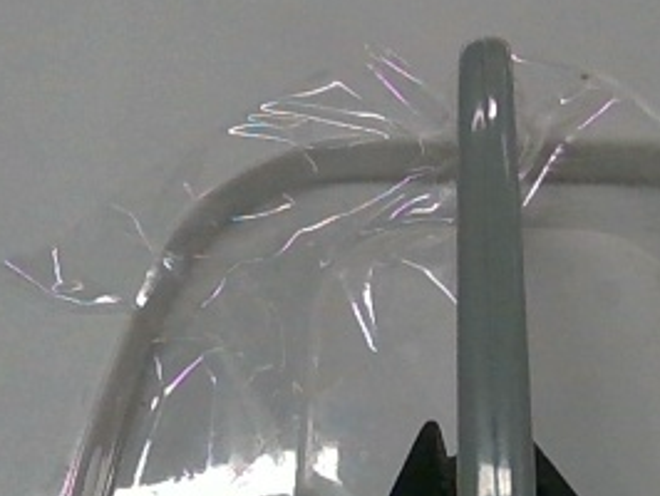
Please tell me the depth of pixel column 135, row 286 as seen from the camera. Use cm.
13.4 centimeters

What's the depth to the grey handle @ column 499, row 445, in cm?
7.6 centimeters

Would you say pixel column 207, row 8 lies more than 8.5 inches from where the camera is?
nope

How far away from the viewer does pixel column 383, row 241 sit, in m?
0.134 meters

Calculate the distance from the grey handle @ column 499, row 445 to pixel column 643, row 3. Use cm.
10.3 centimeters

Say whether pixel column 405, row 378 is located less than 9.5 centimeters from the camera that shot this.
nope

